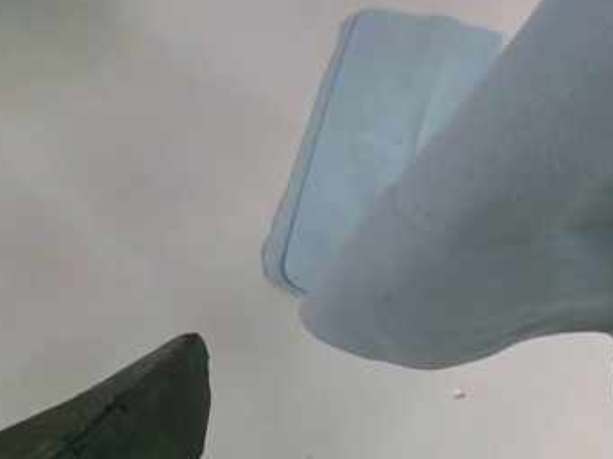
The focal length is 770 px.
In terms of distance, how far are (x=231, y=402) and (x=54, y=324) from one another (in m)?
0.07

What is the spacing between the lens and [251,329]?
276 millimetres

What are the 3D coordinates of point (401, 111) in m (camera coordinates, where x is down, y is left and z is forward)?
(-0.048, -0.039, 0.313)

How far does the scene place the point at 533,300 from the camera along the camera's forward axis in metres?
0.13

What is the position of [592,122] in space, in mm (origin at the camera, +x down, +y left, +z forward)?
(-14, -36, 95)

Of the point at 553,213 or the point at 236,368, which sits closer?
the point at 553,213

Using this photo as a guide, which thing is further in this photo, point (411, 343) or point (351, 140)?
point (351, 140)

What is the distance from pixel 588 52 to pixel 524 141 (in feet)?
0.05

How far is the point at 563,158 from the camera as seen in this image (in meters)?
0.10

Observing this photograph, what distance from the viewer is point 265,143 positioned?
30.9 cm

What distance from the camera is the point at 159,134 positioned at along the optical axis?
1.023 ft

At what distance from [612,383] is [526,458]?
4.3 cm

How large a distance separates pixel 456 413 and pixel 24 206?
17.4 centimetres

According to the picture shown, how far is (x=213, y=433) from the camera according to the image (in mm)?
260

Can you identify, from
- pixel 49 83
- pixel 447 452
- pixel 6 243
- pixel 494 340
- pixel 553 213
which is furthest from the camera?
pixel 49 83

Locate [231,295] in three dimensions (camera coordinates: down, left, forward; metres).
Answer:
(0.024, 0.026, 0.282)

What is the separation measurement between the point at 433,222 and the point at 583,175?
2.7 cm

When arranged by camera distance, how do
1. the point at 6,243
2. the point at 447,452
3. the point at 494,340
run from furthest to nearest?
the point at 6,243 > the point at 447,452 > the point at 494,340

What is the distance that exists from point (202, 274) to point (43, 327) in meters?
0.06

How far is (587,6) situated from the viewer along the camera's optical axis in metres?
0.09

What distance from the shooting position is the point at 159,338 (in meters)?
0.28

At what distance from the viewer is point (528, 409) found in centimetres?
25.9
